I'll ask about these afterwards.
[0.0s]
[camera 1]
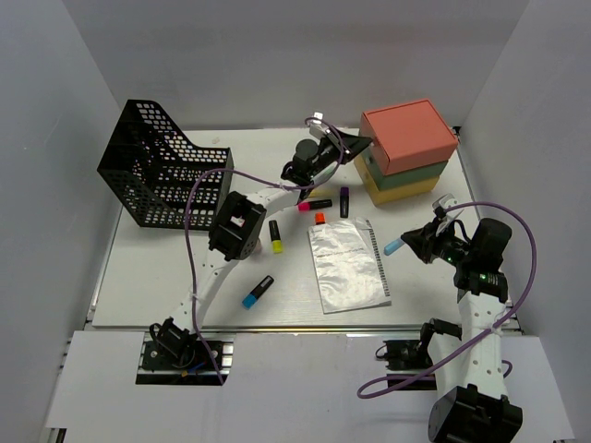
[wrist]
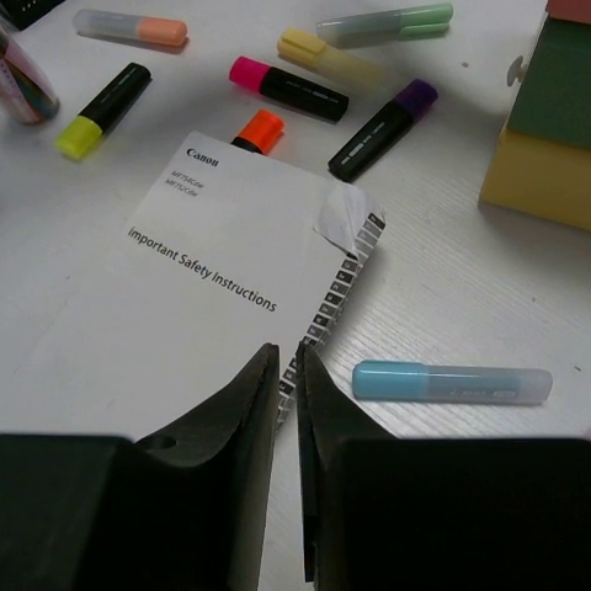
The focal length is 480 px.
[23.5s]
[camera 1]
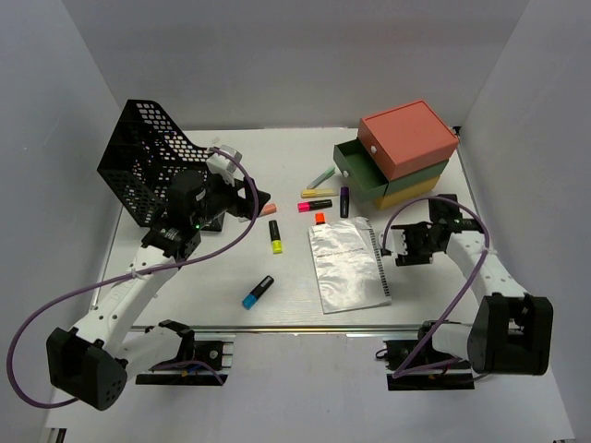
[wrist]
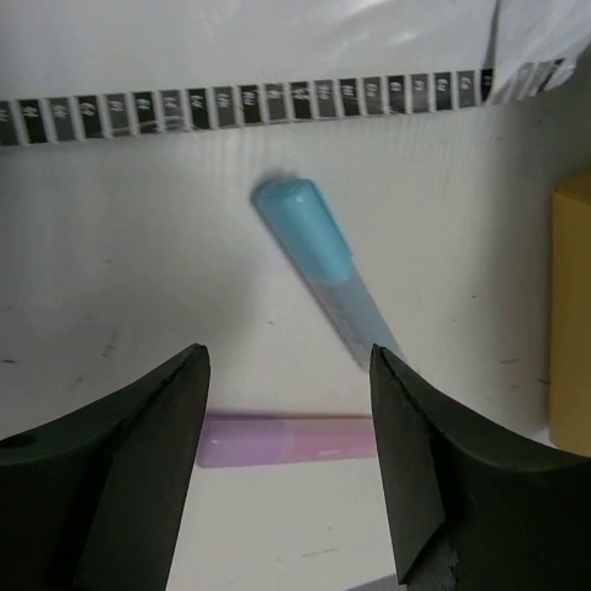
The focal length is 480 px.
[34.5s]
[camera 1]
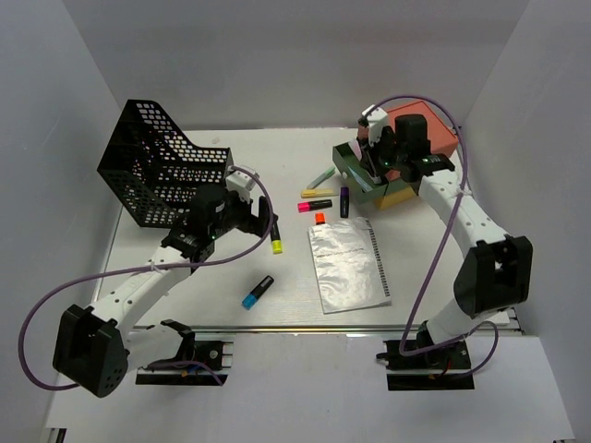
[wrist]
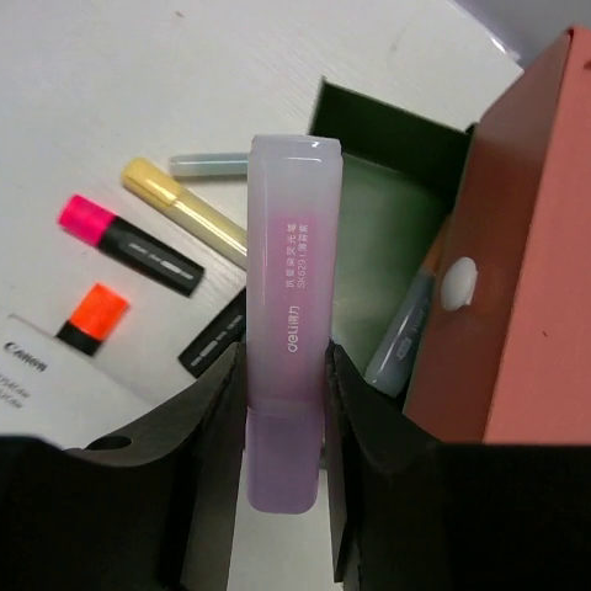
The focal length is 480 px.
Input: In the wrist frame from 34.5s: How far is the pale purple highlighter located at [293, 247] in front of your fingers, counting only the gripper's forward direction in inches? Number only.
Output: 0.4
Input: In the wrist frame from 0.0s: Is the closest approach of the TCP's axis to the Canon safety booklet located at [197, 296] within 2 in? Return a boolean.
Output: False
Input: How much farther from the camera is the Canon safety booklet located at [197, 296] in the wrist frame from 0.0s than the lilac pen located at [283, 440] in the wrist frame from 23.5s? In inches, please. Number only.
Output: 3.8
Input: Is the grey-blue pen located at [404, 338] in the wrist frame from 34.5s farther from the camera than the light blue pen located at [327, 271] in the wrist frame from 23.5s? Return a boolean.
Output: True
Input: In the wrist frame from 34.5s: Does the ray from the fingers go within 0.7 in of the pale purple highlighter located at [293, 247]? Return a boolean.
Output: False
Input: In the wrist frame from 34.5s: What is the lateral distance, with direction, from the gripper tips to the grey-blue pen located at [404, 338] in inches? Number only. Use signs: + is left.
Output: -2.4
